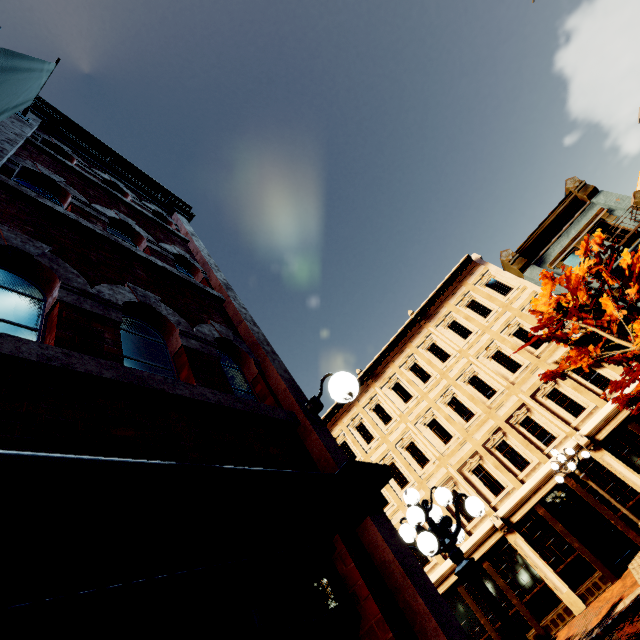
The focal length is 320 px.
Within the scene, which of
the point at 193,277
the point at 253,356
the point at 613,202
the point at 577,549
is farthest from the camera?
the point at 613,202

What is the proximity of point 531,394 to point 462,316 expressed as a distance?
17.5 ft

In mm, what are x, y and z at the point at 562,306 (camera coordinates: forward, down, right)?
(14141, -597, 10716)

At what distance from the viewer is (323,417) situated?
68.6 feet

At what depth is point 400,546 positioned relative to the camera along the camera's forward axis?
2.41 meters

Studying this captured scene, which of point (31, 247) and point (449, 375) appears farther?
point (449, 375)

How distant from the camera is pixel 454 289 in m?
19.6

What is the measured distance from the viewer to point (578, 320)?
13930 mm

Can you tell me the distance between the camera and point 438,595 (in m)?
2.23

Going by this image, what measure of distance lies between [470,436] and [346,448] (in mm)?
7406

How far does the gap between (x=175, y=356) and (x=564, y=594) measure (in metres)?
17.4

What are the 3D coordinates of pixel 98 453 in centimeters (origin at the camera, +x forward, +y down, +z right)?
(154, 64, -106)

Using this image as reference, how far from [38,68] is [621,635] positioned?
16.2 meters

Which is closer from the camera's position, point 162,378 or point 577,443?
point 162,378

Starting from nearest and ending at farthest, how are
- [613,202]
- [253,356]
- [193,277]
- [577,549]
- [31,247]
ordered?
[31,247] < [253,356] < [193,277] < [577,549] < [613,202]

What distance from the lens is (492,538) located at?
1401 centimetres

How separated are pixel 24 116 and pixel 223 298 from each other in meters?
4.45

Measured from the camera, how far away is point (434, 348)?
19109 mm

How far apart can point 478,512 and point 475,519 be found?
13.4 m

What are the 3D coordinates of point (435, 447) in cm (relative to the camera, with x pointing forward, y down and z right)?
(1698, 677, 613)

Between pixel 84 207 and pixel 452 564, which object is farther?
pixel 452 564

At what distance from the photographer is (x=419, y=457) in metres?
17.3

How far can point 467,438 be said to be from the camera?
16.1m
